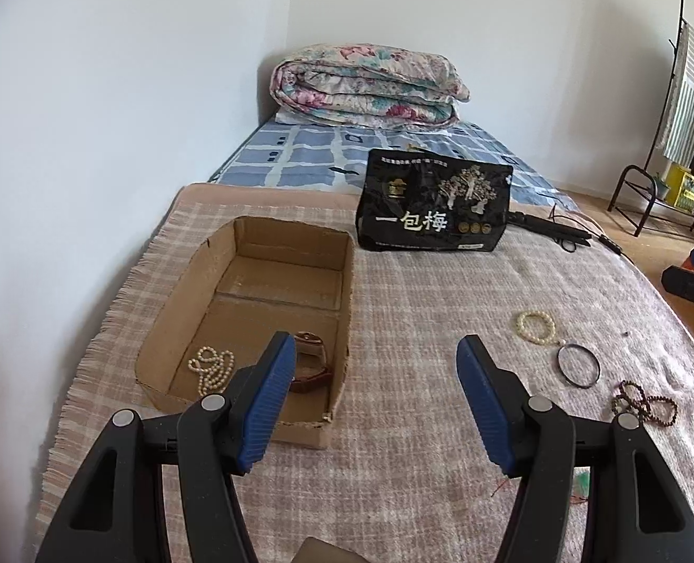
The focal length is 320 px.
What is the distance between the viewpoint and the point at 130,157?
36.7 cm

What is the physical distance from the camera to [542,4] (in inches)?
39.52

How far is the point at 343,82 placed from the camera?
3.257 ft

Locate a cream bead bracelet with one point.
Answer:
[534,327]

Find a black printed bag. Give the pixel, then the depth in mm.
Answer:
[435, 208], 456 mm

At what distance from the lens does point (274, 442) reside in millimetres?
254

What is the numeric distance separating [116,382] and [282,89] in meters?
1.04

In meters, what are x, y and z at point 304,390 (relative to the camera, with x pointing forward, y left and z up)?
(0.283, 0.039, -0.099)

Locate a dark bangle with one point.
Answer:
(577, 367)

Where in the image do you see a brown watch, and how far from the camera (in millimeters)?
(312, 369), 308 millimeters

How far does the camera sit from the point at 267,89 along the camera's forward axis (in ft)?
3.62

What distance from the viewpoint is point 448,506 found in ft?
0.70

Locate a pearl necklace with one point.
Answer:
(211,369)

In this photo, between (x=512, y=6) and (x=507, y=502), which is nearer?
(x=507, y=502)

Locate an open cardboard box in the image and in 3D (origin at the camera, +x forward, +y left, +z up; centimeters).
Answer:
(198, 266), at (33.7, 16.7, 1.4)

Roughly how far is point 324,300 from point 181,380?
0.19m

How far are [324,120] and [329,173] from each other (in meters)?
0.48

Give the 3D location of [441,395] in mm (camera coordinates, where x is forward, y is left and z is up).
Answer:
(300, -91, -114)

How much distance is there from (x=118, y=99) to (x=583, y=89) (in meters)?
2.18

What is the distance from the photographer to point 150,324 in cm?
32.9

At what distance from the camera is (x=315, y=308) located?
372mm

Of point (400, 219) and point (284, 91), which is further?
point (284, 91)

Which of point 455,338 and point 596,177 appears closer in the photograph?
point 455,338
